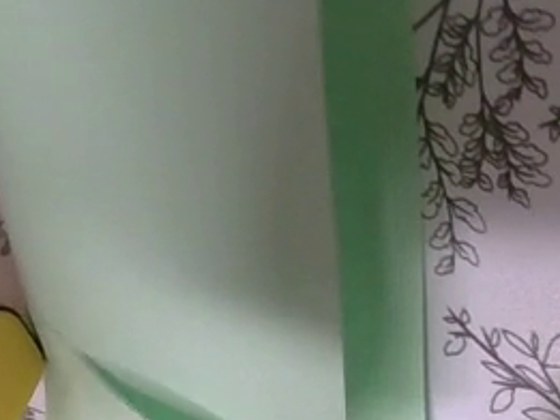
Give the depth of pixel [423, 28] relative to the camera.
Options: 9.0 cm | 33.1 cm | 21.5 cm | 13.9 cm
9.0 cm

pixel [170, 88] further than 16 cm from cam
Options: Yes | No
No

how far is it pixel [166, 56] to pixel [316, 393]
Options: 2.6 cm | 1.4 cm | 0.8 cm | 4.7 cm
4.7 cm

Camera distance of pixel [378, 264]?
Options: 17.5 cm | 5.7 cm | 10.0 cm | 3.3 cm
10.0 cm

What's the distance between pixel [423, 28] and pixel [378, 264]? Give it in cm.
2.8 cm

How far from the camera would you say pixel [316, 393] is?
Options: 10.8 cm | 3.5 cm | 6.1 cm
10.8 cm

